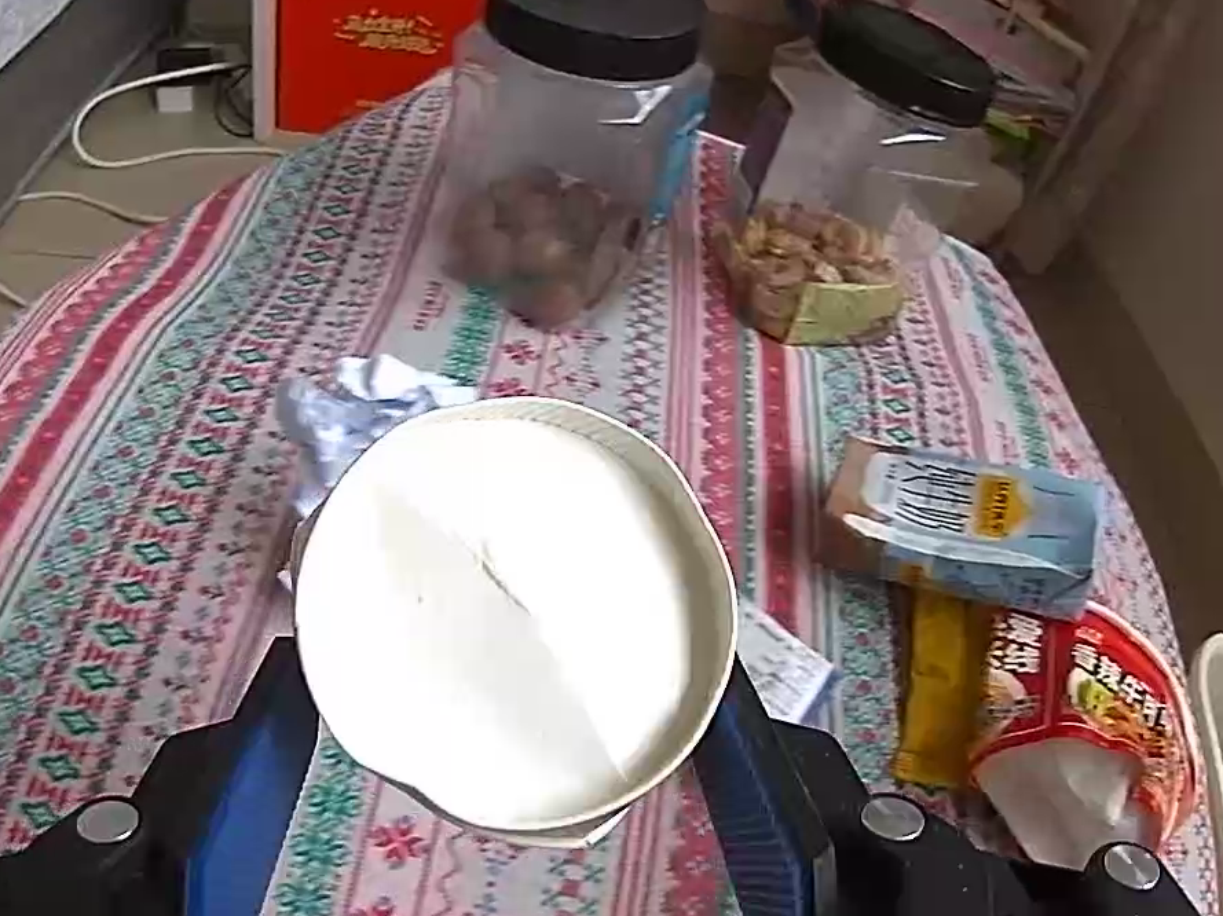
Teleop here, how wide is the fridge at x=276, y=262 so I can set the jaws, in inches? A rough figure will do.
Fridge not found

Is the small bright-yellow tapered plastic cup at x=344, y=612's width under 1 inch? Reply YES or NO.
Not in view

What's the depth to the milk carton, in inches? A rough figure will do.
12

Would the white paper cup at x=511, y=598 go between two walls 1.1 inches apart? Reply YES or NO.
NO

